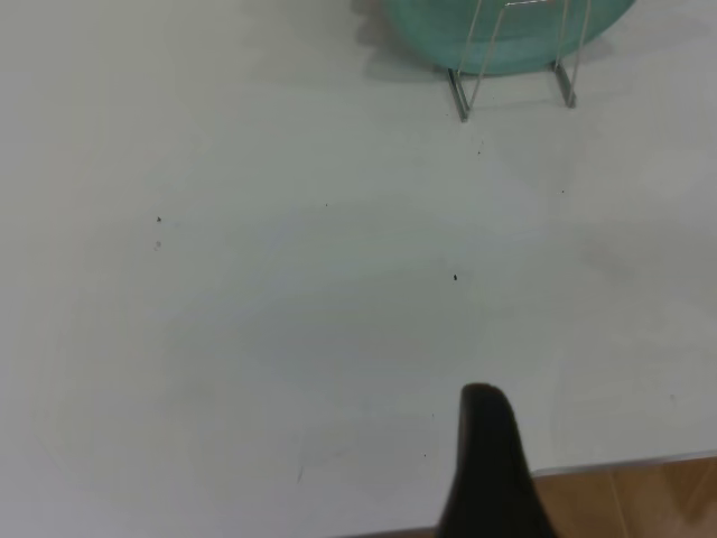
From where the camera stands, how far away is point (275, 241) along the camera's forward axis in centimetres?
52.2

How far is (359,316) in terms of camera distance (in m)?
0.494

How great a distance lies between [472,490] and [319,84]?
0.533 metres

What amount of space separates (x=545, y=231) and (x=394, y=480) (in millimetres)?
218

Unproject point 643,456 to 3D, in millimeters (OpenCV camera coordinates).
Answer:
(178, 115, 444)

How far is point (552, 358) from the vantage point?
0.475 meters

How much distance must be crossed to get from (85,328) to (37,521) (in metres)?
0.131

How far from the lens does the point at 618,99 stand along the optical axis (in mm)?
593

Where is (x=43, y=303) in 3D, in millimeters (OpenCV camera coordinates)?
(-234, 19, 502)

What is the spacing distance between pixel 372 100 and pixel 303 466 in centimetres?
30.8

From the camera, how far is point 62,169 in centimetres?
54.9

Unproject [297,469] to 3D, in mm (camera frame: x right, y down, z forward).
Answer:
(-44, 124, 444)

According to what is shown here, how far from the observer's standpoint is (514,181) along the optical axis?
0.545 m

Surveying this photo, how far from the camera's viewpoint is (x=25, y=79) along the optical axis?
0.590 metres

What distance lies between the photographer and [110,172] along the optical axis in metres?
0.548

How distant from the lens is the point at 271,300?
501 mm

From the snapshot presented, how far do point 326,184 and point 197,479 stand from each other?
0.239m

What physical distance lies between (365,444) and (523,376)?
4.63 inches
